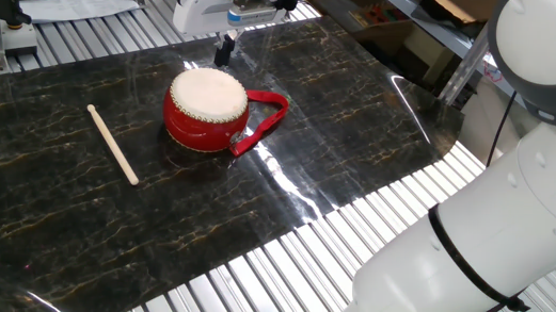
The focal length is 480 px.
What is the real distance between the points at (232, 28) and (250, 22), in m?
0.035
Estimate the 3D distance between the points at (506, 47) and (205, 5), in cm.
49.1
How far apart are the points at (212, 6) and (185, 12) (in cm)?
4.6
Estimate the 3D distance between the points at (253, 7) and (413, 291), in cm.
50.5
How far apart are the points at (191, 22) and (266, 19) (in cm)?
14.7
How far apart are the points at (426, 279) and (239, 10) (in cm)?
49.6
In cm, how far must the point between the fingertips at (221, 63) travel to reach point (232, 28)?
9.3
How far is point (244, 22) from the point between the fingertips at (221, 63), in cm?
10.1
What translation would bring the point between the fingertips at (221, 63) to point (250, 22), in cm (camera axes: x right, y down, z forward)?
5.3, -6.1, -6.2
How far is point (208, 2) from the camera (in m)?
0.735
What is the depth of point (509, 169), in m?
0.426
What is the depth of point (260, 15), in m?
0.818
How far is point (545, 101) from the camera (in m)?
0.338
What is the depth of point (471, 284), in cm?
46.2
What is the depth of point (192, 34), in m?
0.765
